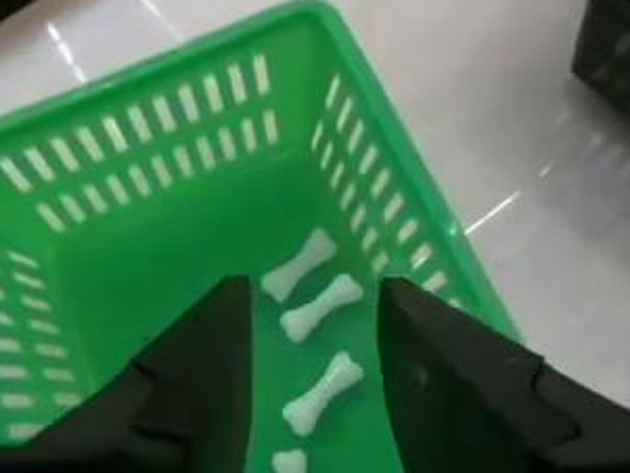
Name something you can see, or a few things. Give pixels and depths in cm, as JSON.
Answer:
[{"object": "green basket", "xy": [103, 99], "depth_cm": 16.1}]

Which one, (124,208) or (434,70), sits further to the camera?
(434,70)

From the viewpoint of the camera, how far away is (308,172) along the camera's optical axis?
207 mm

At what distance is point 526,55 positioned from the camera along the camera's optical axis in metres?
0.229

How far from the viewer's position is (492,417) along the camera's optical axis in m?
0.067

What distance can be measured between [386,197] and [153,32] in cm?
11.3

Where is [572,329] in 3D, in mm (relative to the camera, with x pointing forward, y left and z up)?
(204, -73, -26)

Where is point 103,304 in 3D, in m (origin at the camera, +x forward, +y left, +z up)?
(0.201, 0.064, -0.020)

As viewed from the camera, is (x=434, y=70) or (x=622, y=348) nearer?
(x=622, y=348)

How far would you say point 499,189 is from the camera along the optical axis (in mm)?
216

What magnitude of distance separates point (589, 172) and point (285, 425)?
0.121 m

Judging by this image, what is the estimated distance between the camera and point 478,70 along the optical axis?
227 millimetres

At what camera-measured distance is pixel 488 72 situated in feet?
0.745

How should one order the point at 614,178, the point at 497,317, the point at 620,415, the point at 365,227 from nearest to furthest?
the point at 620,415 → the point at 497,317 → the point at 365,227 → the point at 614,178

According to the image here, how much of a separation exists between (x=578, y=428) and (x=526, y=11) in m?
0.200

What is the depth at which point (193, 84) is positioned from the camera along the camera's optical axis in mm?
170

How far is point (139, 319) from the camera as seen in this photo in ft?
0.658

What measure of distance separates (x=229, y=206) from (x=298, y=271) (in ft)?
0.097
